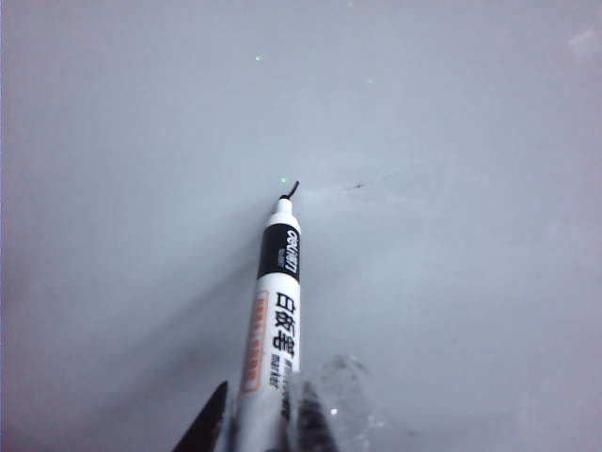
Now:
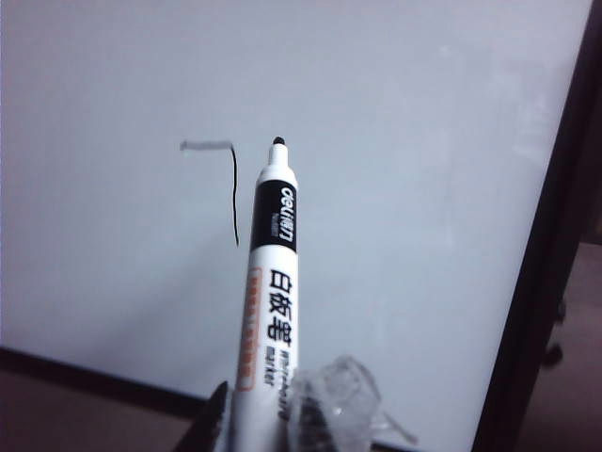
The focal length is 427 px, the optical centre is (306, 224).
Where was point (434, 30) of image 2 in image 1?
out of view
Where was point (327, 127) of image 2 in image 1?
out of view
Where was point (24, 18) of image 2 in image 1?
out of view
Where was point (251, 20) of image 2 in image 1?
out of view
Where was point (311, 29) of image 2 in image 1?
out of view
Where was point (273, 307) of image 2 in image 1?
moved
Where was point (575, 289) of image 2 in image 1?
out of view
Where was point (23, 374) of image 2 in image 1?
out of view
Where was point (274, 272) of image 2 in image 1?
moved
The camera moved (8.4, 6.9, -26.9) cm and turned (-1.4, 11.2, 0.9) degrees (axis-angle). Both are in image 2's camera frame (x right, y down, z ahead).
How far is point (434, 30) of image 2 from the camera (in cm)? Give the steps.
Same point in image 1: out of view, so can't triangulate
Depth by eye ≈ 35.6 cm
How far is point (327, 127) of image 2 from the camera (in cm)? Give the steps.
Same point in image 1: out of view, so can't triangulate
Depth by eye ≈ 40.6 cm
